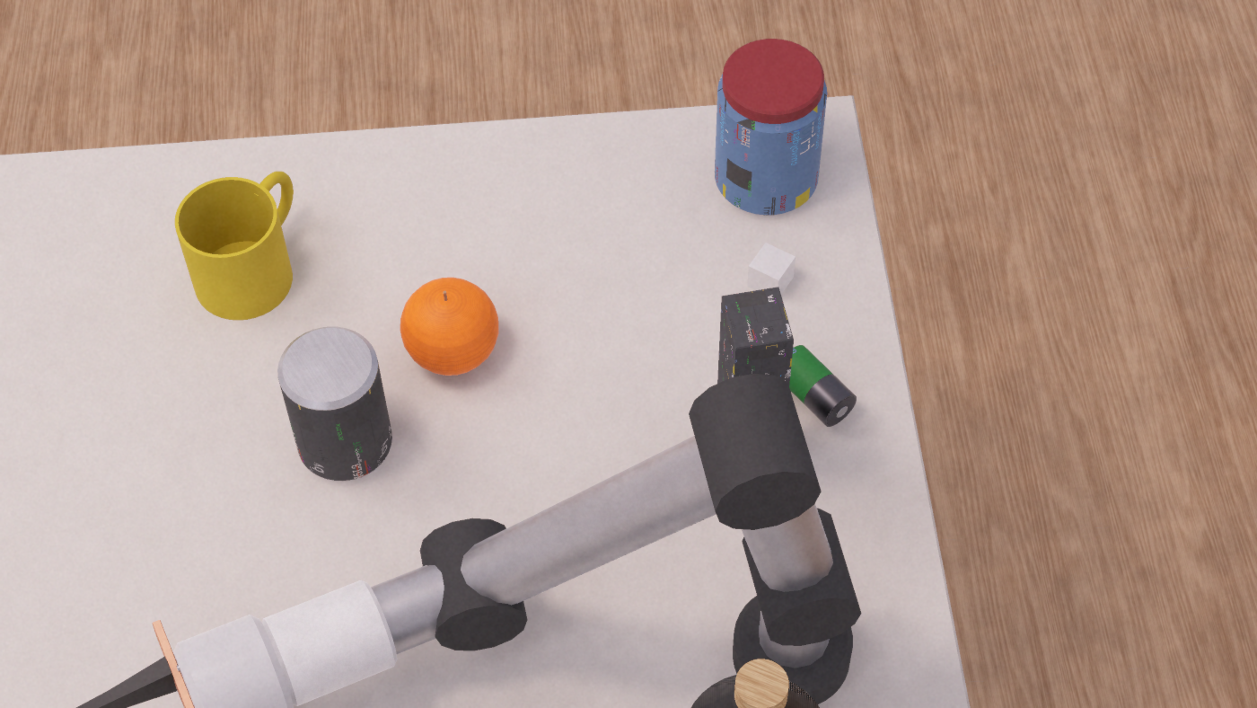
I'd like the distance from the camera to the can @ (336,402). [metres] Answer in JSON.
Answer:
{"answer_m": 1.51}
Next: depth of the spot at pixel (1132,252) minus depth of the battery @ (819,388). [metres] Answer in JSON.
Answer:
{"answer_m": 1.05}
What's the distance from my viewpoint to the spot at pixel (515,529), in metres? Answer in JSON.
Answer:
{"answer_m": 1.40}
